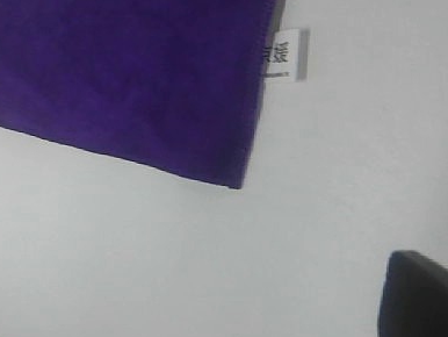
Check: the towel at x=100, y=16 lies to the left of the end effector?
yes
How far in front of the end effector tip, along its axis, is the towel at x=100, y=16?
237 millimeters forward.
